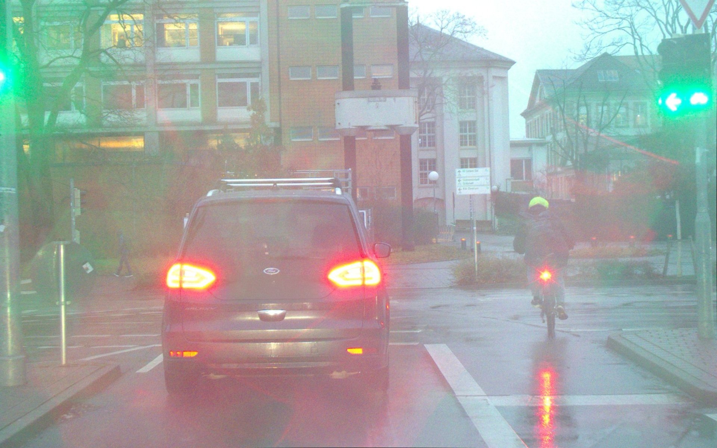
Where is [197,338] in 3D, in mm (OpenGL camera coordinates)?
(-1180, -882, -9539)

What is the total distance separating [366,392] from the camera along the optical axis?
31.4 feet

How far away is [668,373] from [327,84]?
66.6 m

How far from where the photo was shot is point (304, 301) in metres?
9.55

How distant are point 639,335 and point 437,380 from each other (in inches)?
72.5

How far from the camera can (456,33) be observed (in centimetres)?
1364

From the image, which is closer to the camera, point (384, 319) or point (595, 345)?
point (384, 319)

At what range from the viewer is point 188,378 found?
954cm

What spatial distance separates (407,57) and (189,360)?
67.6 metres

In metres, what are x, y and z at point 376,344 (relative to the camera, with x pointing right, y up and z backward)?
(0.15, -0.93, -9.63)

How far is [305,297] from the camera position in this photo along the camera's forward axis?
9563 mm

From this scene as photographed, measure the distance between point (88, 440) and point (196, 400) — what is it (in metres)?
0.97

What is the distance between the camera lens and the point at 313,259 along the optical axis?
9.70 meters

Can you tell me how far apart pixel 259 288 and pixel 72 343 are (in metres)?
1.91

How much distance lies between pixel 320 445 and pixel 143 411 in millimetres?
1348

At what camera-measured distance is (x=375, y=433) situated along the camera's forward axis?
9.43 m

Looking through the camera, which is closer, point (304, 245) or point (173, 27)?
point (304, 245)

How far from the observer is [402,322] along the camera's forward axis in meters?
9.60

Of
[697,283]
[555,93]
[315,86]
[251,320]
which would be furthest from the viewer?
[315,86]

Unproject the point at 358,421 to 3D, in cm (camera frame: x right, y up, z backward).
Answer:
(2, -148, -945)

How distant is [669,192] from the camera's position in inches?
409

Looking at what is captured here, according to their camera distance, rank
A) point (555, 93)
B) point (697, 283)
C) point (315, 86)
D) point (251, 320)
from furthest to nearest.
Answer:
point (315, 86)
point (555, 93)
point (697, 283)
point (251, 320)

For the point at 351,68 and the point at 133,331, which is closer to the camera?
the point at 133,331
